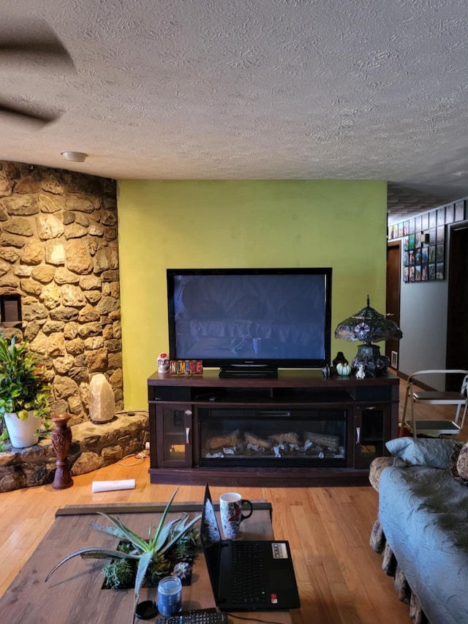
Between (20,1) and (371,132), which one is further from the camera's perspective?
(371,132)

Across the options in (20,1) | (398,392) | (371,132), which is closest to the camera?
(20,1)

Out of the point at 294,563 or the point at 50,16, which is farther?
the point at 294,563

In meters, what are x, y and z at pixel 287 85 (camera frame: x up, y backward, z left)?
(0.91, -1.80, -0.21)

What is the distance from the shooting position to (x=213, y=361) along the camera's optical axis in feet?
10.7

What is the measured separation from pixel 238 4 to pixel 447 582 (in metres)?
1.90

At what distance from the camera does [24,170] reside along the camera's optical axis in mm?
3156

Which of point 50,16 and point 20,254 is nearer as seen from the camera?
point 50,16

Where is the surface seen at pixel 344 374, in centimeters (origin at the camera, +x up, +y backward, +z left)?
(-44, -314, -77)

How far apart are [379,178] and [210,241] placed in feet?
4.71

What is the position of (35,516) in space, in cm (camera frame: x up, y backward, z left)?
(-123, -271, 120)

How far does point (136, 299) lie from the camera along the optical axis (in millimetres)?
3787

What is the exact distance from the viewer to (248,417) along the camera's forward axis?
3.13m

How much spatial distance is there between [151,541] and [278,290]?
199cm

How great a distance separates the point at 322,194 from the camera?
368 cm

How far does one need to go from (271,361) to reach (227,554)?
5.65 feet

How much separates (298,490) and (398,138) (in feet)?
7.54

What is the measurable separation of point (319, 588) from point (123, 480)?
155 cm

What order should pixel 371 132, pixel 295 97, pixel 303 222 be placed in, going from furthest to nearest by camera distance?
pixel 303 222 → pixel 371 132 → pixel 295 97

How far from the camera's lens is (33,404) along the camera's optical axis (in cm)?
305

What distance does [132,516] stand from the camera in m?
1.89

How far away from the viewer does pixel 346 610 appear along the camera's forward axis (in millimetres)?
1947

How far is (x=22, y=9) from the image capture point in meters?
1.30
